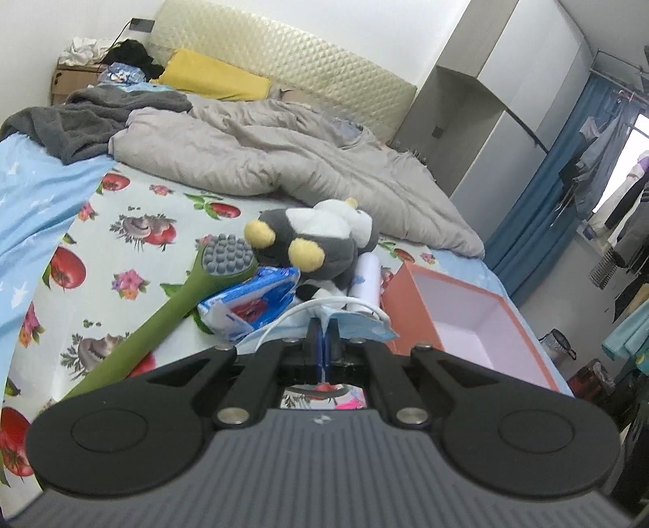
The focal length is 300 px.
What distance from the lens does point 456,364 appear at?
3.33 inches

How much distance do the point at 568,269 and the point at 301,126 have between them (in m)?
2.31

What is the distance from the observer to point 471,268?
1.02 m

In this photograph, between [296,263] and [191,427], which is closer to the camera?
[191,427]

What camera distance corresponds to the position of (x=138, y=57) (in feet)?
4.03

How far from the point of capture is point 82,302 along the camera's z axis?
30.6cm

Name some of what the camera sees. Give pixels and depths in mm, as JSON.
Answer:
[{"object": "light-blue face mask", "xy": [357, 325], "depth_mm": 140}]

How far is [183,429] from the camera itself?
5.1cm

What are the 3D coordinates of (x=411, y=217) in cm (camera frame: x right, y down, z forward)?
(27.0, -11.5, 90.1)

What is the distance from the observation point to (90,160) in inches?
20.93

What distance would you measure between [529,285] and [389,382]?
105.02 inches

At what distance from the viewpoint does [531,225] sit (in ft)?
6.93

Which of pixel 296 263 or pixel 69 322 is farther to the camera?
pixel 296 263

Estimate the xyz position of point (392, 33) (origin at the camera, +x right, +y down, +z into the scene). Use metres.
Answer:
(0.478, -1.527, 1.649)

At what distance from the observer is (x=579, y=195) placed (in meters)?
1.16

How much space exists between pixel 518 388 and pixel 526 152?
2.55m

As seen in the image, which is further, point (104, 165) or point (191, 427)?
point (104, 165)

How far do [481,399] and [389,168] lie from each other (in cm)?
124.8
